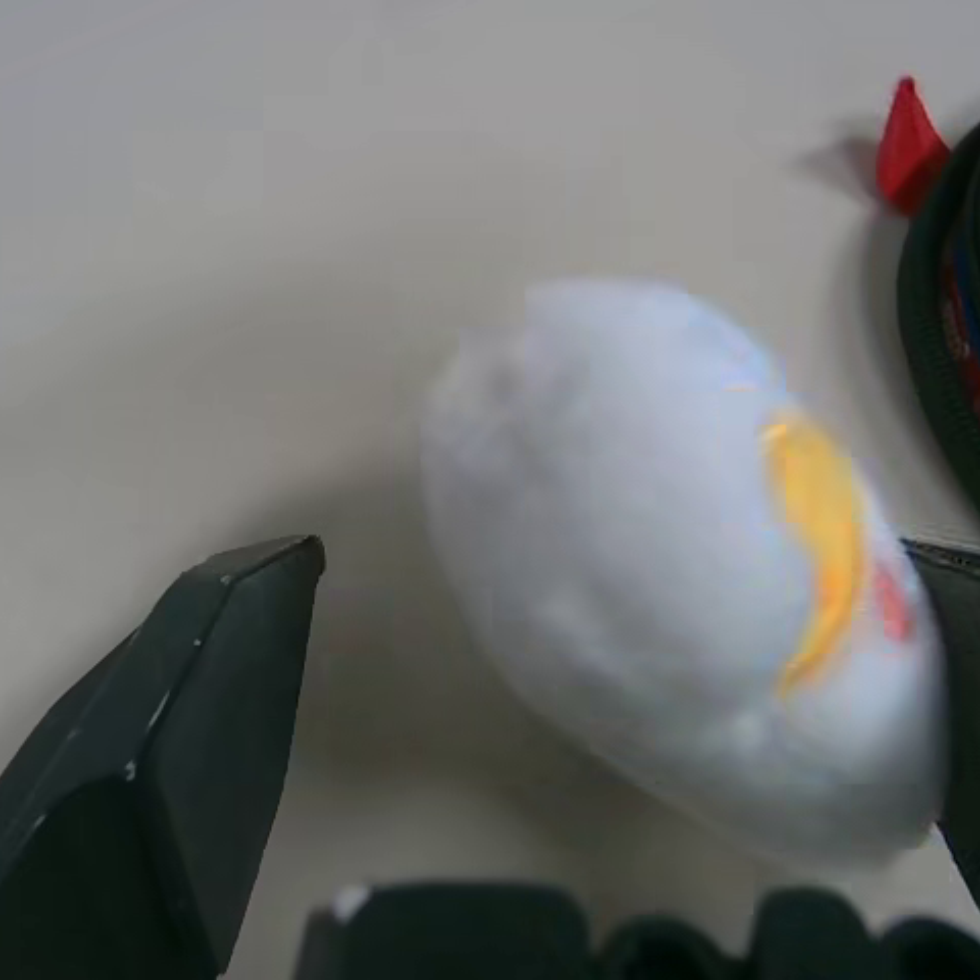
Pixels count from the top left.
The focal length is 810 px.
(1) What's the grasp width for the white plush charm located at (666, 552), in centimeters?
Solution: Probably around 4.1 centimeters.
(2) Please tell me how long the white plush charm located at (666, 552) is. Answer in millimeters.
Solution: It measures roughly 67 millimeters.
